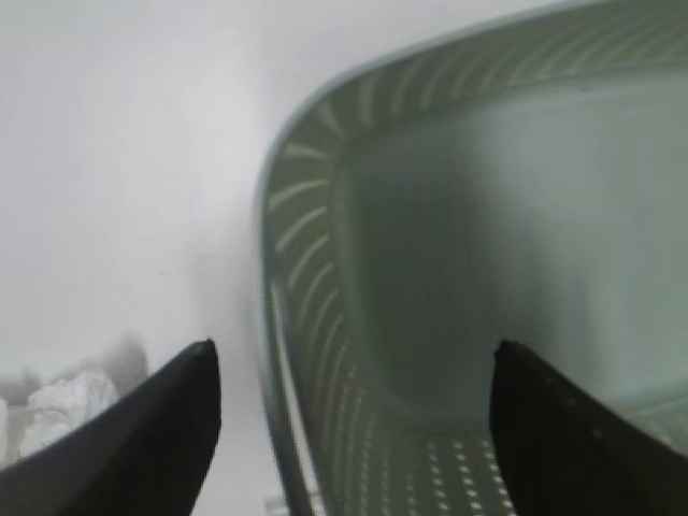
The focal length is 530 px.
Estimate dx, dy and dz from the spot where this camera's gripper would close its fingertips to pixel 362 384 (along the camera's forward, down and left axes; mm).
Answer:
(80, 22, -4)

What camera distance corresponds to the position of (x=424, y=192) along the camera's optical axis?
19.0cm

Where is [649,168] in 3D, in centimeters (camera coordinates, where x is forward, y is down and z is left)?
(19.3, -2.7, -10.9)

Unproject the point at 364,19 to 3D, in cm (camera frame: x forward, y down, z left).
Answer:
(18.3, -7.6, -0.6)

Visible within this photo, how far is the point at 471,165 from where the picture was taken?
0.620ft

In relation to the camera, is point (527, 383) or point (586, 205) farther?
point (586, 205)

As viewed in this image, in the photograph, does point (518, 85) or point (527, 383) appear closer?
point (527, 383)

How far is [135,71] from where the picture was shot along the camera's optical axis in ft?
0.60

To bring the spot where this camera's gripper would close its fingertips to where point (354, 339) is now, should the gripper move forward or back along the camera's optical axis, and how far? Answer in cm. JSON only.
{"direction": "forward", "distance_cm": 7.9}

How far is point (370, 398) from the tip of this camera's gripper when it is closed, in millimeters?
86

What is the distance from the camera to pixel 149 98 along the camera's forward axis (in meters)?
0.18

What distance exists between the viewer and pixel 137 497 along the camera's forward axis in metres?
0.08

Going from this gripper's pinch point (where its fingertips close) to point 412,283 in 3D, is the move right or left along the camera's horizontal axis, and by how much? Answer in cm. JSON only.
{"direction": "right", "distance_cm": 2.2}

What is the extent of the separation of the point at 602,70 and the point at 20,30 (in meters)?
0.20

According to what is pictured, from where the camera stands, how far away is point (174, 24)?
0.18 metres

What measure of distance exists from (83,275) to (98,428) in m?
0.13

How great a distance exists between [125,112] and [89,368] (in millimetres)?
95

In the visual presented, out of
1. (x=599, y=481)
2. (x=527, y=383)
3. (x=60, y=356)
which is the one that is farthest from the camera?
(x=60, y=356)

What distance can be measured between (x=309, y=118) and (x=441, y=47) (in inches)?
2.04

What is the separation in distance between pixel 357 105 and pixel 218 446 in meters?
0.14

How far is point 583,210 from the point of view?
0.19 m

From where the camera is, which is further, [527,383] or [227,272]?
[227,272]

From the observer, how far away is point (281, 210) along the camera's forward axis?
19.0cm

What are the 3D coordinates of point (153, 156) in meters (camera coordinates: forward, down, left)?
(0.187, -0.030, 0.068)

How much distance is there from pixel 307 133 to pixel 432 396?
0.11m

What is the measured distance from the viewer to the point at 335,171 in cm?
19.1

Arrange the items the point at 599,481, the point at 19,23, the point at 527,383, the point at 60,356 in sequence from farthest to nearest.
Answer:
the point at 60,356 → the point at 19,23 → the point at 527,383 → the point at 599,481
